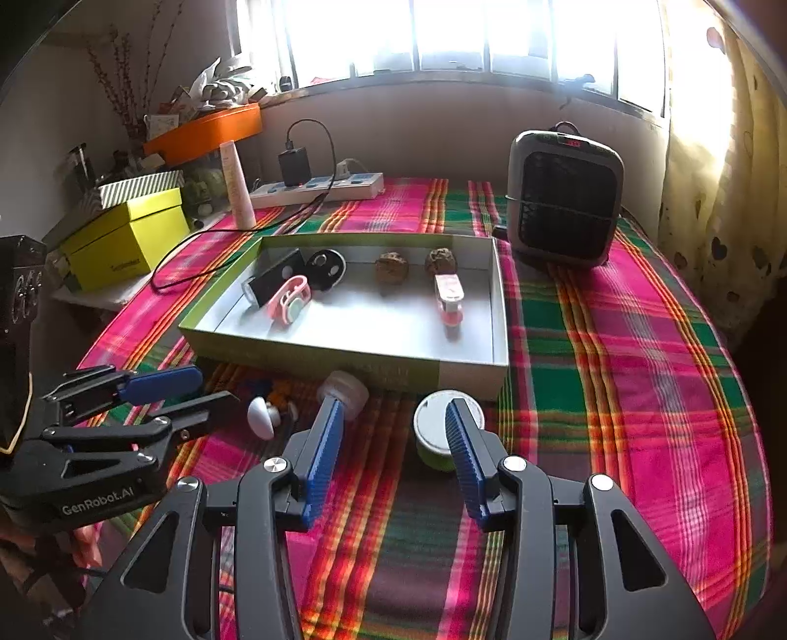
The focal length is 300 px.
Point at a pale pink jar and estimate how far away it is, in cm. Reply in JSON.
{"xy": [345, 389], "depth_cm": 16.3}
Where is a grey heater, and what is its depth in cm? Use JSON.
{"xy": [563, 197], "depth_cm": 22.6}
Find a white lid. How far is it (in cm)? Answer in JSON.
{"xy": [433, 428], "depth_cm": 13.5}
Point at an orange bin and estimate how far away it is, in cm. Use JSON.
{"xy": [207, 130], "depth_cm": 40.3}
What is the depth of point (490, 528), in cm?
6.4
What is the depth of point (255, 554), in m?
0.046
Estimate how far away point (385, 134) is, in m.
0.528
